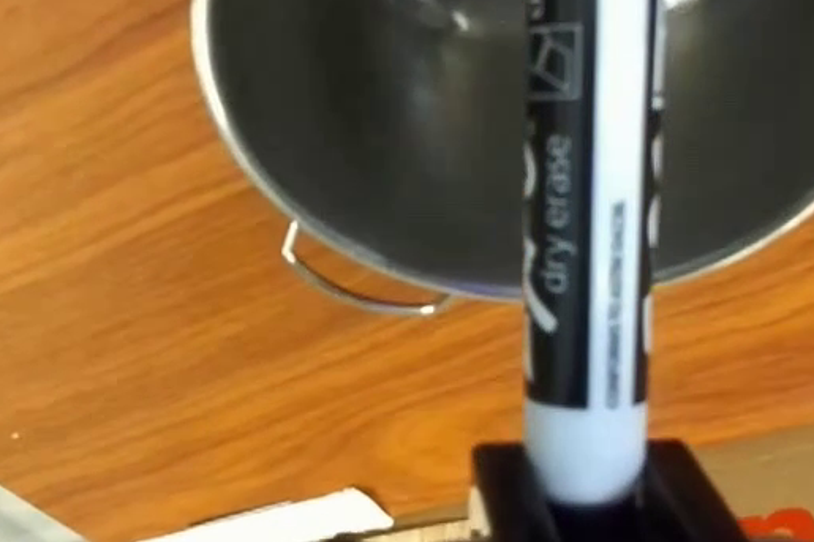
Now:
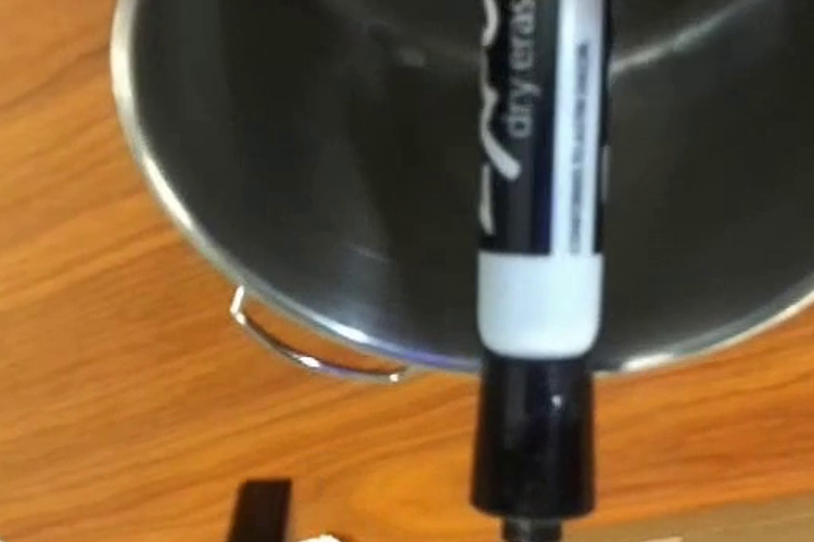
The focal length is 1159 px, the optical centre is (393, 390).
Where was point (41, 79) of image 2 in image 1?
[89, 51]
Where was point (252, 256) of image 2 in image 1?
[306, 195]
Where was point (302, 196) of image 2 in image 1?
[346, 143]
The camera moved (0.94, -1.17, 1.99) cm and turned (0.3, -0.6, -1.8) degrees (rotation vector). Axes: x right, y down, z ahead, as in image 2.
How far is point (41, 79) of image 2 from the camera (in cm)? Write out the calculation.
In image 1: (89, 51)
Lens distortion: small
Without the rotation = (89, 51) rotated by (-0.3, 0.6, 1.8) degrees = (113, 49)
Disparity in x = 113 - 41 = 72 px
Pixels from centre = 113 - 393 = -280 px
Depth = (focal length * move right - pixels from centre * move ahead) / disparity = (1159 * 0.94 - (-280) * 1.99) / 72 = (1089.46 - (-557.2)) / 72 = 1646.66 / 72 = 22.9 cm
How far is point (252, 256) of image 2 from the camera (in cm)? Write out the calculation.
In image 1: (306, 195)
Lens distortion: small
Without the rotation = (306, 195) rotated by (-0.3, 0.6, 1.8) degrees = (324, 199)
Disparity in x = 324 - 252 = 72 px
Pixels from centre = 324 - 393 = -69 px
Depth = (focal length * move right - pixels from centre * move ahead) / disparity = (1159 * 0.94 - (-69) * 1.99) / 72 = (1089.46 - (-137.31)) / 72 = 1226.77 / 72 = 17.0 cm
